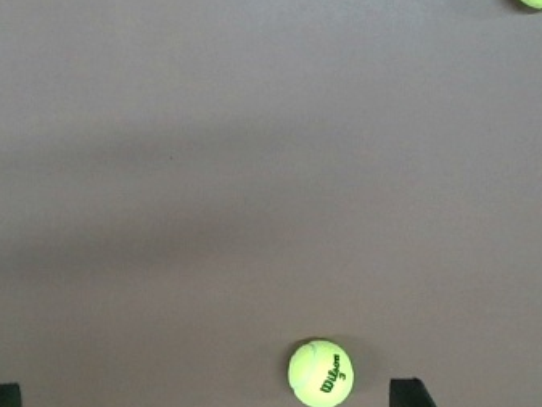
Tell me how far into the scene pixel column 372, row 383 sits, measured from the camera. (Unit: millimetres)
About 716 mm from the camera.
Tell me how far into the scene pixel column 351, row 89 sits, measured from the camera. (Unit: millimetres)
About 626 mm from the camera.
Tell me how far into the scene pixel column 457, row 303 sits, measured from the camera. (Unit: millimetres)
About 688 mm from the camera.
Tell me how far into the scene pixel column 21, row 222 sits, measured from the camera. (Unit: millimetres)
About 669 mm from the camera.
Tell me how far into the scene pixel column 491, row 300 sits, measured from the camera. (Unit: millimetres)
About 686 mm from the camera.
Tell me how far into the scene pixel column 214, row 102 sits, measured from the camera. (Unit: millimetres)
About 631 mm from the camera.
